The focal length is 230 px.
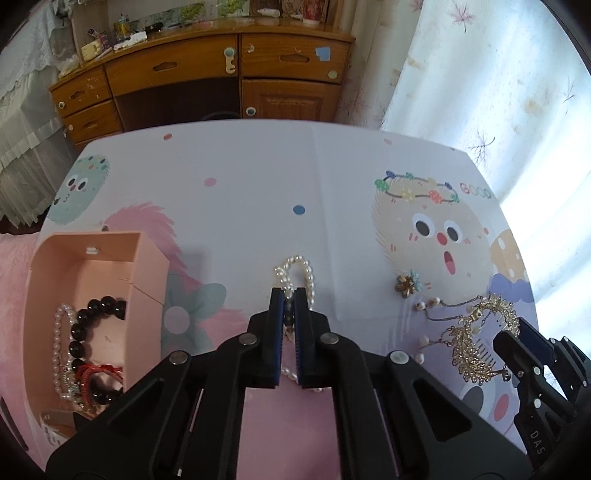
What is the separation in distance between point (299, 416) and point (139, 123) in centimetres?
99.5

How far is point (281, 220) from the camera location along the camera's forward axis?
0.641ft

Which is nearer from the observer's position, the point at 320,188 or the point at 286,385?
the point at 286,385

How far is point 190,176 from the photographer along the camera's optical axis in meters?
0.21

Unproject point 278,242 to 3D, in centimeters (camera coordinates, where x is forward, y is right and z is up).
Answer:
(18.5, -0.9, -0.9)

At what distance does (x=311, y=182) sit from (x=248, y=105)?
24.92 inches

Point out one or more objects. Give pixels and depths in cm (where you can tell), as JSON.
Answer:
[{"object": "black bead bracelet", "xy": [83, 332]}, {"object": "bench", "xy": [258, 177], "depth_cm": 21.9}, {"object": "open pink cardboard box", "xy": [92, 266]}, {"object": "white pearl strand", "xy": [295, 273]}, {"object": "wooden desk", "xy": [207, 74], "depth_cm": 56.4}]

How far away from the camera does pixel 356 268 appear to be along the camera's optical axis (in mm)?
178

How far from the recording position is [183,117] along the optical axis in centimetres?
70.4

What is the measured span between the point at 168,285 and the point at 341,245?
145 mm

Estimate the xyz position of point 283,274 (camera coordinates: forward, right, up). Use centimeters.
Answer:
(16.9, -0.5, -3.2)

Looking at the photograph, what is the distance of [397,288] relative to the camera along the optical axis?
0.17 meters

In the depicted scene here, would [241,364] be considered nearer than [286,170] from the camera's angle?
Yes

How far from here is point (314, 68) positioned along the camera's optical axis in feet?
1.92

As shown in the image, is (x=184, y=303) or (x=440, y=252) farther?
(x=440, y=252)

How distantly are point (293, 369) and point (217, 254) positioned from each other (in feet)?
0.34

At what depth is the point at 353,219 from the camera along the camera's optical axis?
7.99 inches

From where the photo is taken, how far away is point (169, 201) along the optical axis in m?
0.20
